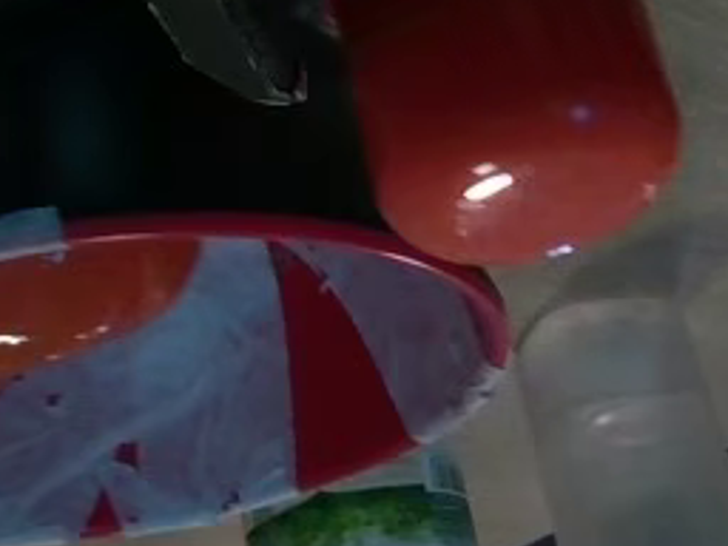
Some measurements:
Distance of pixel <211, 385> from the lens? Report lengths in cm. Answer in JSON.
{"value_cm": 25.1}
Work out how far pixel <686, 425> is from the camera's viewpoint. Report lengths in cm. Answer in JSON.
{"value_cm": 35.5}
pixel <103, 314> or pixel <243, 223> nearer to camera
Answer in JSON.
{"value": "pixel <243, 223>"}
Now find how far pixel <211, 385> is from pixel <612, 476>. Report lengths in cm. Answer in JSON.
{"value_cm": 15.7}
